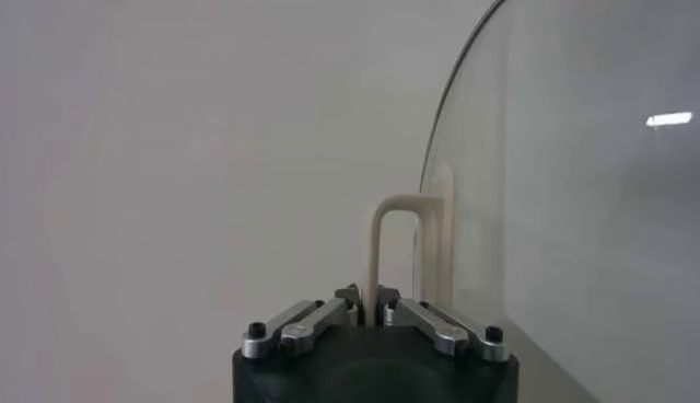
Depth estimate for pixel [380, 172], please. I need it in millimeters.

Estimated at 549 millimeters.

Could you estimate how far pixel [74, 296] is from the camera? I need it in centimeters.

About 58.2 centimeters from the camera.

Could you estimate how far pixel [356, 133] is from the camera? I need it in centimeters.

I'd estimate 54.8 centimeters.

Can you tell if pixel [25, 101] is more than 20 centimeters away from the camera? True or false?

true

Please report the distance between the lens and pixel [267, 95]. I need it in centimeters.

Estimated at 55.3 centimeters.

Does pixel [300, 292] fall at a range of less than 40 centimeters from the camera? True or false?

false

